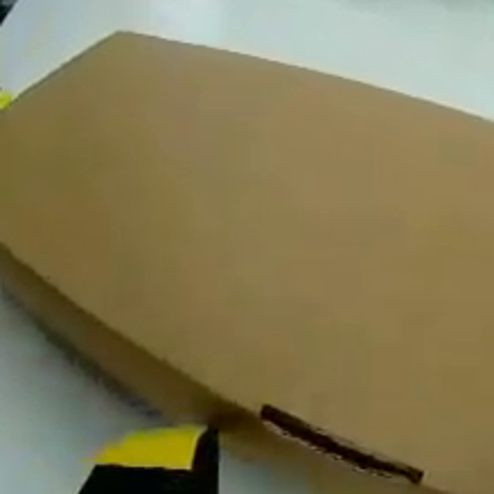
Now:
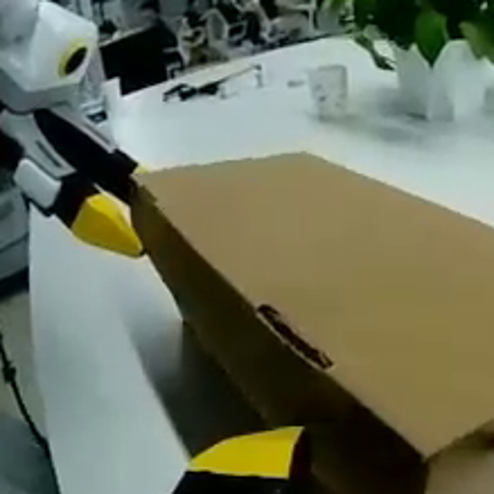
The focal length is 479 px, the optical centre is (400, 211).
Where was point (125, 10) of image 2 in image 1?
out of view
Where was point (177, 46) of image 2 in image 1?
out of view
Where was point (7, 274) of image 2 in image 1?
hidden
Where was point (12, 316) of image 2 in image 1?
hidden
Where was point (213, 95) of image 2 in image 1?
out of view
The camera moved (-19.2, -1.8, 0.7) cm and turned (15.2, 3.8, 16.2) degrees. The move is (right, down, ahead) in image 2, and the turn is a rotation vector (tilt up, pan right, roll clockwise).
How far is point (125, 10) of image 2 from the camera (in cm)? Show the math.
In image 1: out of view, so can't triangulate
Estimated depth ≈ 514.6 cm
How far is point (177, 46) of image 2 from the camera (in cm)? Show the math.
In image 1: out of view, so can't triangulate
Estimated depth ≈ 491.9 cm
